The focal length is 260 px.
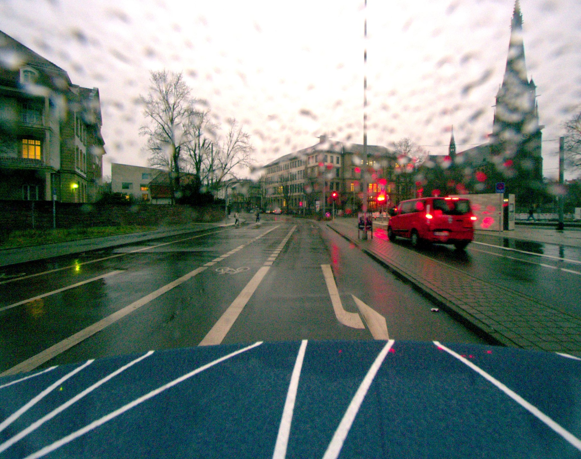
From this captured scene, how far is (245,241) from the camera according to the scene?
14801 millimetres

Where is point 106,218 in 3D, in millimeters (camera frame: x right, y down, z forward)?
(-17171, -1136, 25238)

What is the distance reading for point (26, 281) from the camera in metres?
7.20

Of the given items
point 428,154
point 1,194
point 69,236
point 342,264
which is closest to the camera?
point 342,264

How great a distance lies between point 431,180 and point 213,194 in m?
53.0

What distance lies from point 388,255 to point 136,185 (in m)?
89.1

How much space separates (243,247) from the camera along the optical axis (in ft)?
40.7

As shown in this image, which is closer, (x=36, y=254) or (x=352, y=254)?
(x=352, y=254)

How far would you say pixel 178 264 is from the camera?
8.85 m

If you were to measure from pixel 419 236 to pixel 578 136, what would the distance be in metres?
59.5

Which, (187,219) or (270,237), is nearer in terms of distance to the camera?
(270,237)

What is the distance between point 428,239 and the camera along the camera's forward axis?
345 inches

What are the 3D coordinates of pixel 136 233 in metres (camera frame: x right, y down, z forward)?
(-10.53, 0.23, 18.43)

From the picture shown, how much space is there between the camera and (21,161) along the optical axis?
28.4m

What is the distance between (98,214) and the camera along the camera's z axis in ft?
81.2

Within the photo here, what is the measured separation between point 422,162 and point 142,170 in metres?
80.5

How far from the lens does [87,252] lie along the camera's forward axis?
1125 cm

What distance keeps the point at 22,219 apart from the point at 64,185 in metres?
13.2

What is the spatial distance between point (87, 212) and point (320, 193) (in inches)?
2357

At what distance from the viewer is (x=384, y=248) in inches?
383

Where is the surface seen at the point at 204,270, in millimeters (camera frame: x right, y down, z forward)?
(-2454, 1158, 7749)

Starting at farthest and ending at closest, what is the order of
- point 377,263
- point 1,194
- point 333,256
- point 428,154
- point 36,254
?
point 428,154, point 1,194, point 36,254, point 333,256, point 377,263
